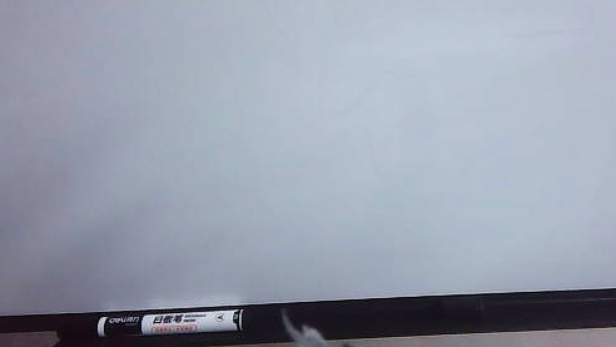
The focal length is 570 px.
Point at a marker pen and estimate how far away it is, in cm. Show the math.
Location: (189, 322)
Edges: (98, 326), (240, 320)
Size in the image = sqrt((240 - 98)^2 + (326 - 320)^2) = 142 px
Real size ≈ 11.0 cm
Distance = focal length * real size / size in the image = 570 * 11.0 / 142 = 44.2 cm
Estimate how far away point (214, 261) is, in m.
0.439
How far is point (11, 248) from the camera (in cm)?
42.8
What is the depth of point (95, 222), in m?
0.421
